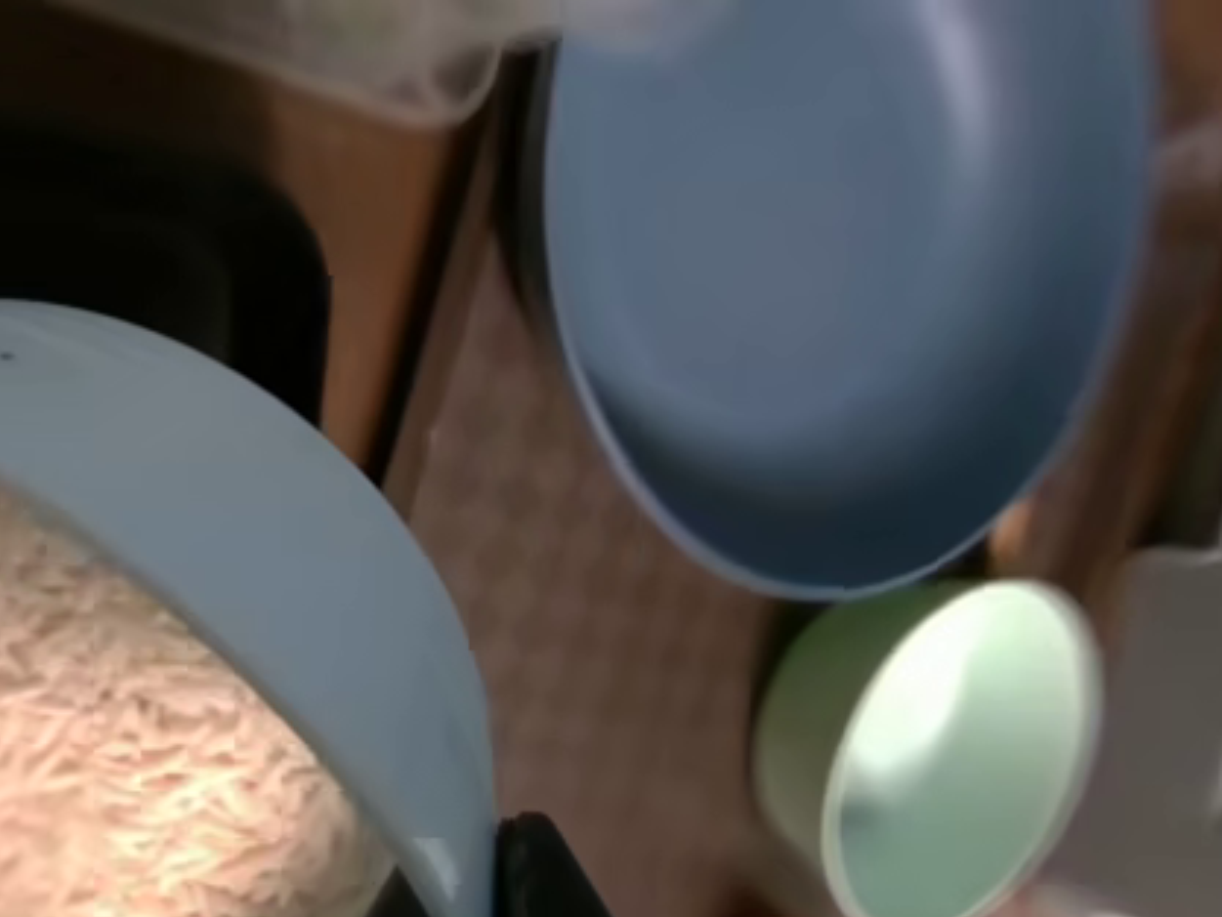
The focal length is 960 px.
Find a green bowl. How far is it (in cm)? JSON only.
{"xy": [927, 713], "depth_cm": 34.9}
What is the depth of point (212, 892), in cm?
12.4
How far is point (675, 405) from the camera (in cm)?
27.0
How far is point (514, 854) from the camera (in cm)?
8.1
